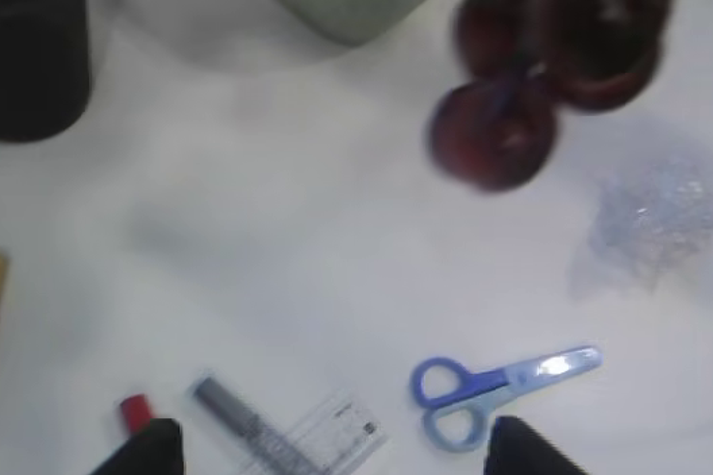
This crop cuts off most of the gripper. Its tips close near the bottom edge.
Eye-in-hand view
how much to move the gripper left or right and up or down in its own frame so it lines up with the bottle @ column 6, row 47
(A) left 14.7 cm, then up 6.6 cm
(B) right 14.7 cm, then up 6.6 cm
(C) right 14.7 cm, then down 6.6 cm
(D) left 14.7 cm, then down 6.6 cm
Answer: A
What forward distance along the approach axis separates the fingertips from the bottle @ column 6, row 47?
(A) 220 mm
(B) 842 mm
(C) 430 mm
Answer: A
